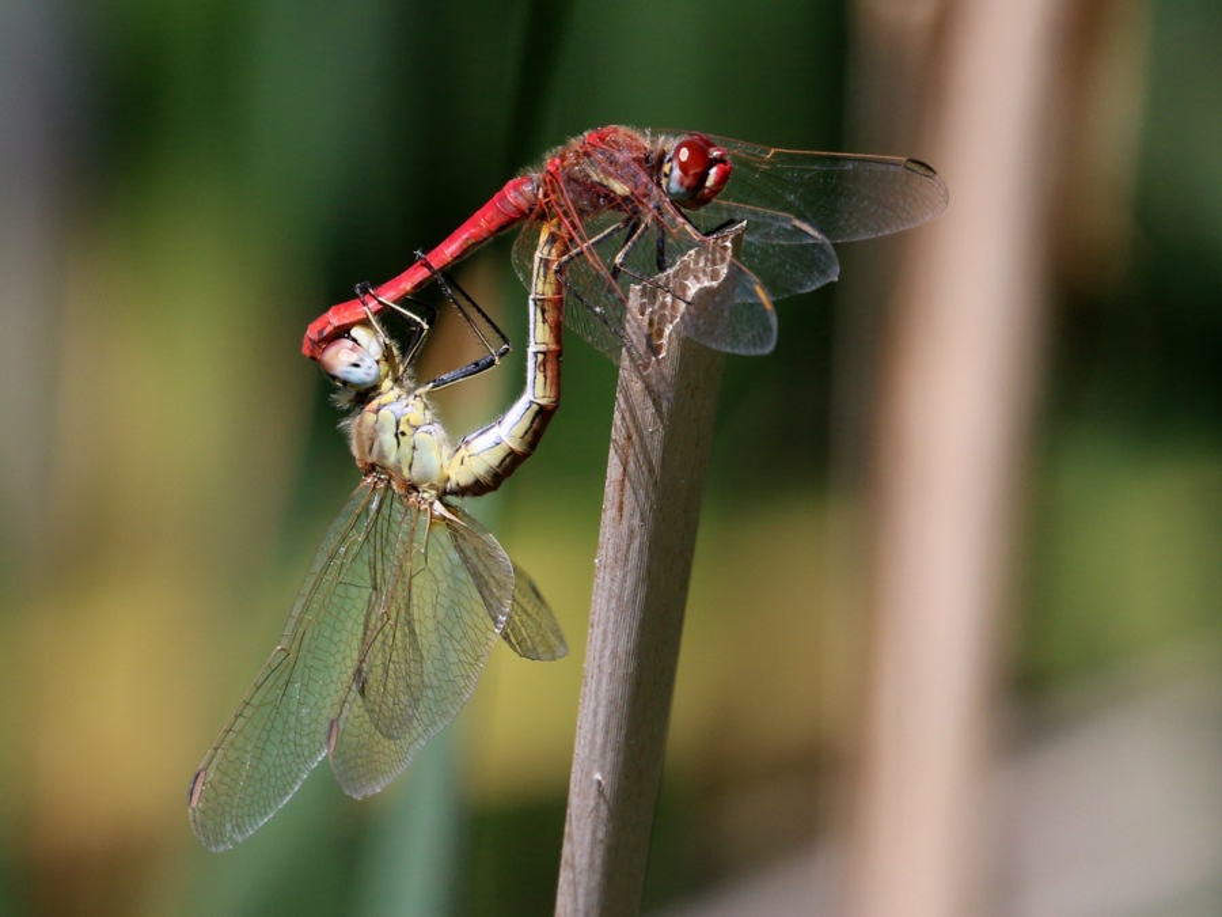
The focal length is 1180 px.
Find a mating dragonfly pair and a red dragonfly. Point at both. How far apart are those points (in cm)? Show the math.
Mating dragonfly pair: at (408, 518), depth ≈ 8.3 cm
Red dragonfly: at (660, 224), depth ≈ 7.5 cm
Gap in the image plane ≈ 2.6 cm
Depth gap = 8.3 - 7.5 = 0.8 cm
Straight-line distance = sqrt(gap in the image plane^2 + depth gap^2) = sqrt(2.6^2 + 0.8^2) = 2.7 cm
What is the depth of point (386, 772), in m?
0.076
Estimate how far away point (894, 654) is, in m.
0.083
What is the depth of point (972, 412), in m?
0.079
